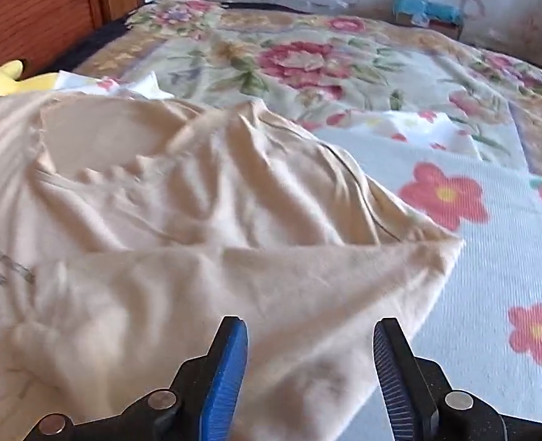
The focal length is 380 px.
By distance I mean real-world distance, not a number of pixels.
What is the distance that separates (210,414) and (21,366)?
0.13 m

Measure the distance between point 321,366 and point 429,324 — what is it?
0.06m

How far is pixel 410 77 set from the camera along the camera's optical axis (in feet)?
2.85

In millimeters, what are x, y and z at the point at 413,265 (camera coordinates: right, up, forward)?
(65, -20, 168)

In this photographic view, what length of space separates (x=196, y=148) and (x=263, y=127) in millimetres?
45

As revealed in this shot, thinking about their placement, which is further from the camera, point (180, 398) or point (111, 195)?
point (111, 195)

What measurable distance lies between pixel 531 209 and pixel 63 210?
293 mm

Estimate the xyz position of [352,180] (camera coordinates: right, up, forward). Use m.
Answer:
(0.044, 0.022, 0.205)

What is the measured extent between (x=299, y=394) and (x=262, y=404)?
14mm

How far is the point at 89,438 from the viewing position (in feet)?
0.23

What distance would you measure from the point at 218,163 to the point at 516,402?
0.670 feet

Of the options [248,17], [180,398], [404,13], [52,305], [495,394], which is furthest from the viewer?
[404,13]

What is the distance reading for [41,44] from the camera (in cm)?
91.7

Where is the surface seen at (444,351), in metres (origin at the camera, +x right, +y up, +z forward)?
(0.077, -0.058, 0.153)

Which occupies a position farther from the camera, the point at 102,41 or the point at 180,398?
the point at 102,41

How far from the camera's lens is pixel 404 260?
170 mm

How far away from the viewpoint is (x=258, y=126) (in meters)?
0.25

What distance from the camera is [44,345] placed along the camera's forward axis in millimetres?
153

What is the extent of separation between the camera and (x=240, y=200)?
0.21m

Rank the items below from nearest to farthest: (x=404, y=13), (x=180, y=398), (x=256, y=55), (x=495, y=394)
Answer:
1. (x=180, y=398)
2. (x=495, y=394)
3. (x=256, y=55)
4. (x=404, y=13)

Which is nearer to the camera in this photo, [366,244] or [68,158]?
[366,244]

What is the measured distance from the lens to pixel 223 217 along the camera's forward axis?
0.20 metres

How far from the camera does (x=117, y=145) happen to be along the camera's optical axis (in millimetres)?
256
